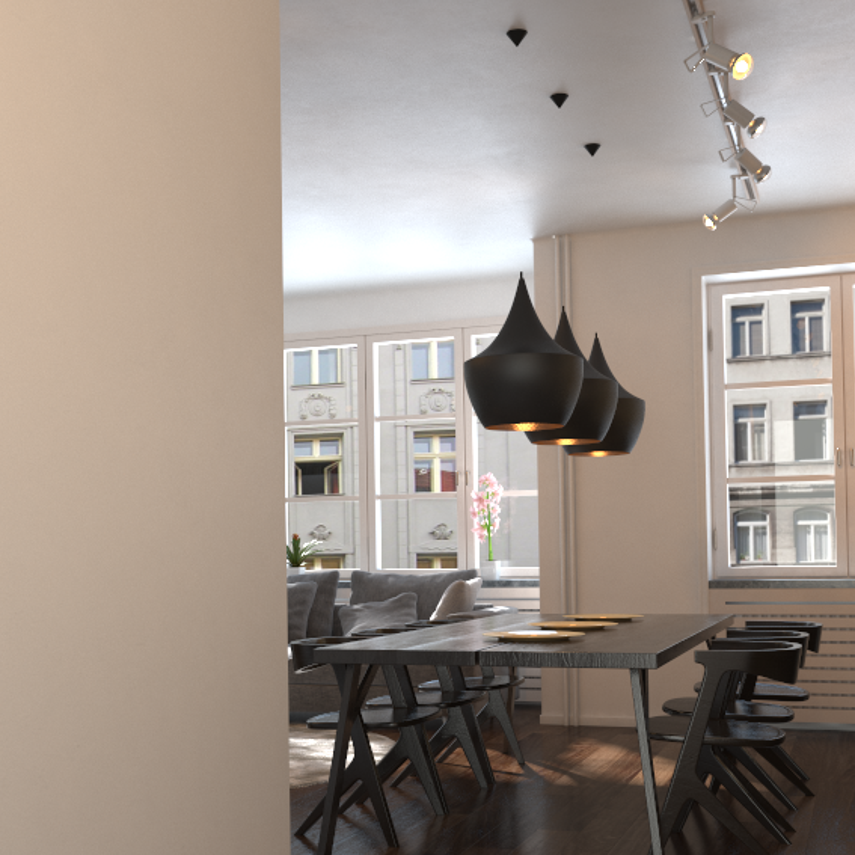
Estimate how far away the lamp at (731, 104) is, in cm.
494.3
